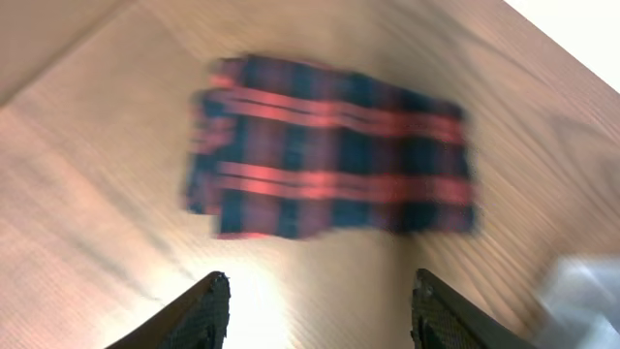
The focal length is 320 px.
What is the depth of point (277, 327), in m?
0.345
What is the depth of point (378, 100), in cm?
39.9
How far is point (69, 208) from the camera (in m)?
0.344
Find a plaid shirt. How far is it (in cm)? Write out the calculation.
Location: (330, 149)
Edges: (195, 146), (464, 146)
Size in pixels = 464 − 195 = 269 px
Actual size ≈ 33.4 cm
Depth = focal length × actual size ÷ size in pixels = 320 × 33.4 ÷ 269 = 39.7 cm
